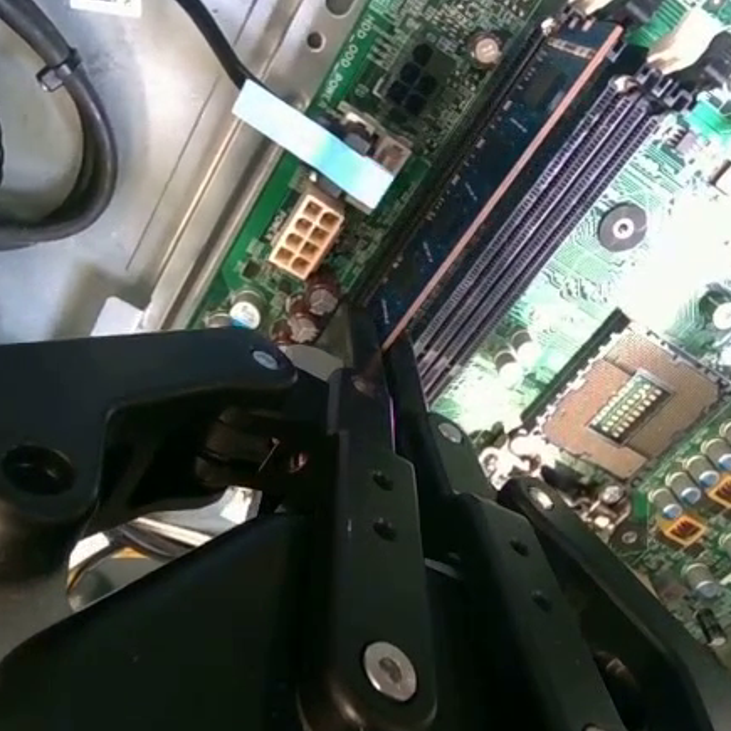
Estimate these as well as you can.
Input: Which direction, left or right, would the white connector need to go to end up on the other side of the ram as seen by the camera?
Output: right
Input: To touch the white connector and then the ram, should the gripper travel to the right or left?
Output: right
